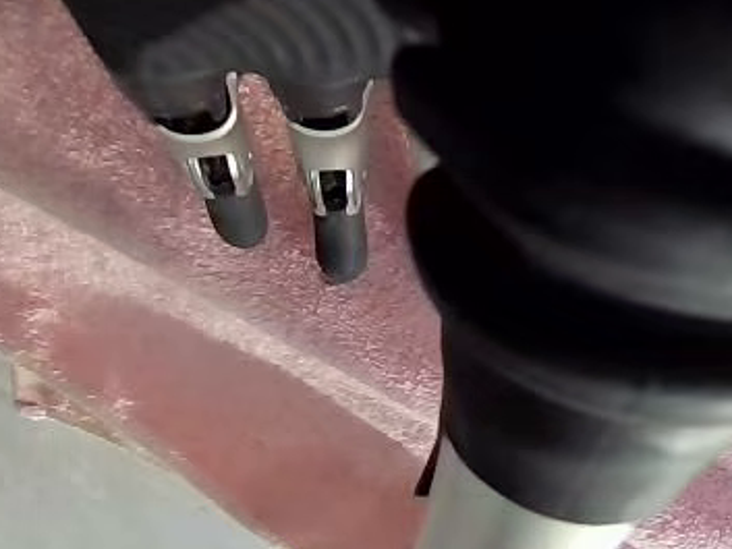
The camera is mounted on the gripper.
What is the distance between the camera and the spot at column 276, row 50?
89 mm.
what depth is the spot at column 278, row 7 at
79 mm.
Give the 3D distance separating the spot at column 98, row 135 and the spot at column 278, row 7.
126 mm.
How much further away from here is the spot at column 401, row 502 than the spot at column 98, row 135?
65 mm.
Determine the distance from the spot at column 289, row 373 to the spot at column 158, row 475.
116 mm.
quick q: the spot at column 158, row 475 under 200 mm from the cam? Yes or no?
No.
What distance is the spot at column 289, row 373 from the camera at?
243 mm.
